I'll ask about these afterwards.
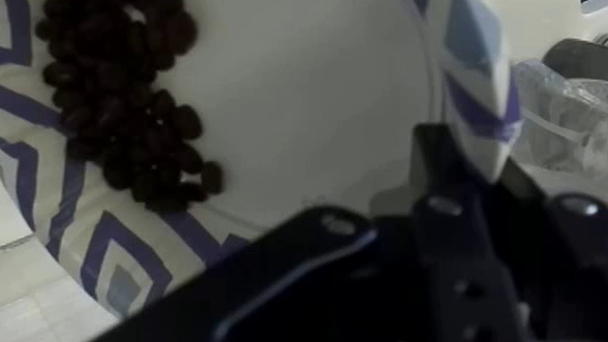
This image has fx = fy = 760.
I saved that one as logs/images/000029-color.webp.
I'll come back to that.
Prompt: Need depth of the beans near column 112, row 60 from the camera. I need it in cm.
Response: The depth is 20.1 cm.

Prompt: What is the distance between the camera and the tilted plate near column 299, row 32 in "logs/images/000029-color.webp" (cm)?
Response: I'd estimate 18.7 cm.

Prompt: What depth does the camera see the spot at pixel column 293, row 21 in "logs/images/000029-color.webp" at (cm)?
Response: The camera is 18.6 cm from the spot at pixel column 293, row 21 in "logs/images/000029-color.webp".

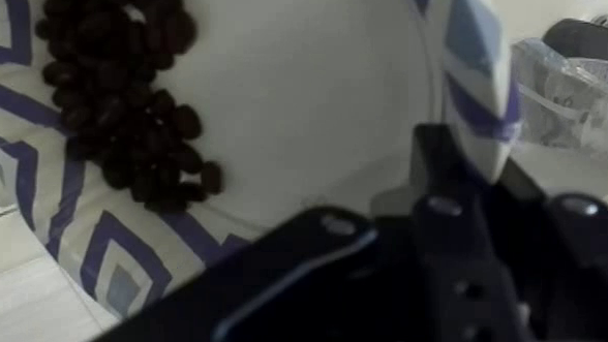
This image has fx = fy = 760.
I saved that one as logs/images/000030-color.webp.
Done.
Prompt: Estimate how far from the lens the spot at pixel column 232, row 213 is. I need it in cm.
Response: The spot at pixel column 232, row 213 sits about 21.5 cm away.

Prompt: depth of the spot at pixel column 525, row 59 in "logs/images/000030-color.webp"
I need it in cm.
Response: 56.4 cm.

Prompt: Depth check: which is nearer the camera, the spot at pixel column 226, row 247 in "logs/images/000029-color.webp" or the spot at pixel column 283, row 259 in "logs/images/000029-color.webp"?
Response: The spot at pixel column 283, row 259 in "logs/images/000029-color.webp", I think.

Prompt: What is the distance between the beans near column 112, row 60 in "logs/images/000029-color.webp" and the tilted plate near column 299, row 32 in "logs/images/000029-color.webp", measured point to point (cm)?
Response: Roughly 5.2 cm in a straight line.

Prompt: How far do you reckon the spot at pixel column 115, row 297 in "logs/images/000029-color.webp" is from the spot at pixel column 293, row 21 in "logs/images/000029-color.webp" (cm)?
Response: Around 8.4 cm, point to point.

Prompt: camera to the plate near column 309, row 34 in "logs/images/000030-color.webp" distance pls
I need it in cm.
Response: Roughly 18.6 cm from the viewpoint.

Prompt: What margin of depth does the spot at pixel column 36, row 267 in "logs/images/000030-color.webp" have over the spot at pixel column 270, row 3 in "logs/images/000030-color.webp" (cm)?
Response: by 20.0 cm

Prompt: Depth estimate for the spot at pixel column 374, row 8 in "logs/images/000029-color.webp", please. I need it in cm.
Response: Its depth is about 17.5 cm.

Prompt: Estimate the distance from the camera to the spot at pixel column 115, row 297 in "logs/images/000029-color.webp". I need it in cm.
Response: The depth is 19.9 cm.

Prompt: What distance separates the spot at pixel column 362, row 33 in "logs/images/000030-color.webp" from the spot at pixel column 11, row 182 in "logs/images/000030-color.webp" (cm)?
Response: Roughly 9.9 cm.

